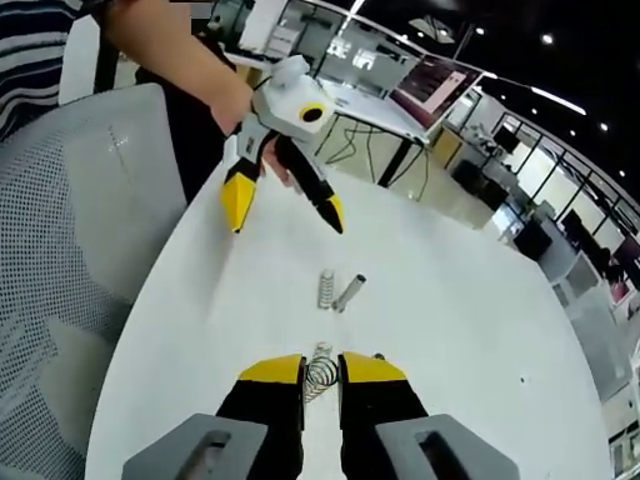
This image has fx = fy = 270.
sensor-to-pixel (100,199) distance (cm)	18
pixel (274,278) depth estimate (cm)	30
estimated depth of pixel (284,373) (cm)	9
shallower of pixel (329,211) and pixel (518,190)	pixel (329,211)
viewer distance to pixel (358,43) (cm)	404
